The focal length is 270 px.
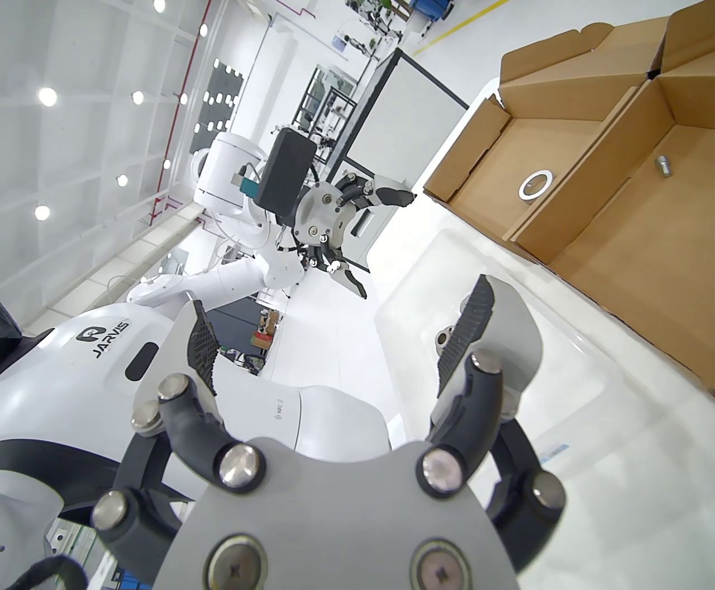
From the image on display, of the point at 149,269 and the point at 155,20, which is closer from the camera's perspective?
the point at 155,20

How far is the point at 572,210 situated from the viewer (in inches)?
11.40

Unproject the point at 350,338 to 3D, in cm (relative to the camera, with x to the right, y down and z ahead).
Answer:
(7.1, 51.4, 261.3)

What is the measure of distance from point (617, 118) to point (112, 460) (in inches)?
26.86

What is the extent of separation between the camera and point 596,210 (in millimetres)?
289

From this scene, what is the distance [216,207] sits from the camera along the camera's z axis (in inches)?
13.55

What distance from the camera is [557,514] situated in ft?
0.166

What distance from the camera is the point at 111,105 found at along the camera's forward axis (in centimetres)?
407.2

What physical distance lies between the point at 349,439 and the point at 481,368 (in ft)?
1.488

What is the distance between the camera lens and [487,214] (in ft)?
1.528

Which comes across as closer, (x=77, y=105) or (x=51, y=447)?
(x=51, y=447)

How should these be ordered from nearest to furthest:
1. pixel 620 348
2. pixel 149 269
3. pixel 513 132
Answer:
pixel 620 348 < pixel 513 132 < pixel 149 269

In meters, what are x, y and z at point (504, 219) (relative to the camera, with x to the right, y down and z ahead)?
(0.265, -0.108, 0.423)

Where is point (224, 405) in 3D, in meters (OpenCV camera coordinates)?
(-0.183, 0.186, 0.416)

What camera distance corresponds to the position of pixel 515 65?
0.469 meters

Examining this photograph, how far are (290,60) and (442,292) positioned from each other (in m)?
6.695

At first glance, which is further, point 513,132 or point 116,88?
point 116,88

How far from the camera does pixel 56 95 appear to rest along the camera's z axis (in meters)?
3.229

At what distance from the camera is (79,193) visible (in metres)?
4.285

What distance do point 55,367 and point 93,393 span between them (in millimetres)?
62

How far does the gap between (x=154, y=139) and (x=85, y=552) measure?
21.303ft

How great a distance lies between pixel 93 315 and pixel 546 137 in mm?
771

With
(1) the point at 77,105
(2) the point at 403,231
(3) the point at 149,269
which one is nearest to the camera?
(2) the point at 403,231
